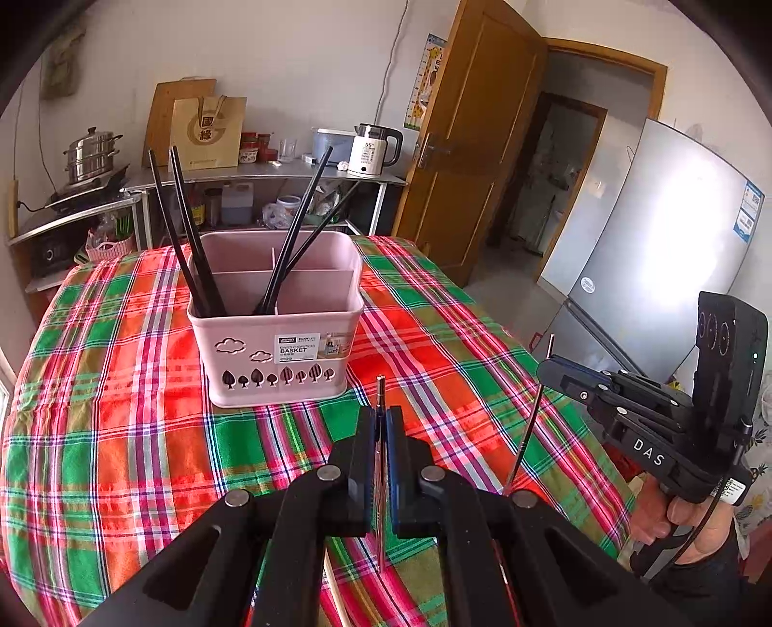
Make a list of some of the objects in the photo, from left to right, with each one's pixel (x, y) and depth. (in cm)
- black chopstick: [200, 308], 21.1 cm
- beige paper bag: [205, 132], 80.5 cm
- black chopstick: [215, 304], 22.8 cm
- black chopstick: [267, 305], 23.9 cm
- drinking glass: [287, 146], 116.4 cm
- pink plastic bin: [300, 352], 25.0 cm
- white electric kettle: [366, 159], 106.6 cm

